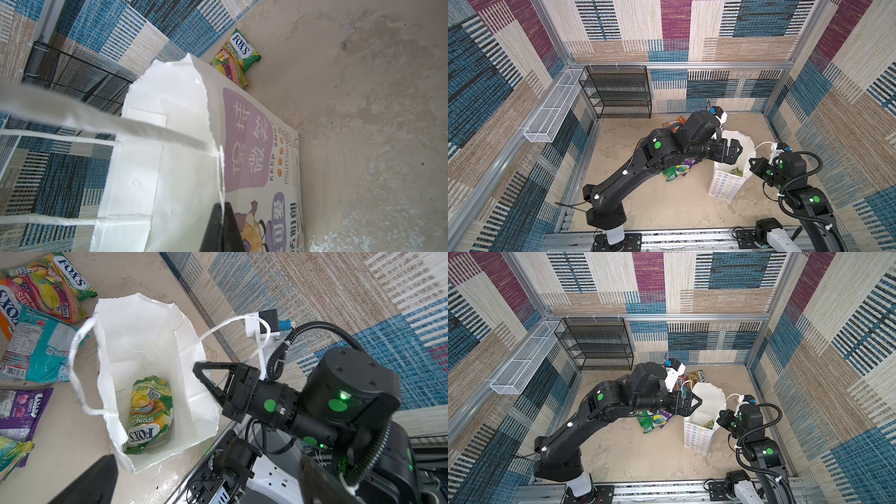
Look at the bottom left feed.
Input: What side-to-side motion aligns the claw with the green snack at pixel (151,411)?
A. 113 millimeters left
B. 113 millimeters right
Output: A
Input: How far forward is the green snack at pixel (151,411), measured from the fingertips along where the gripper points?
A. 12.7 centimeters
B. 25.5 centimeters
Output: B
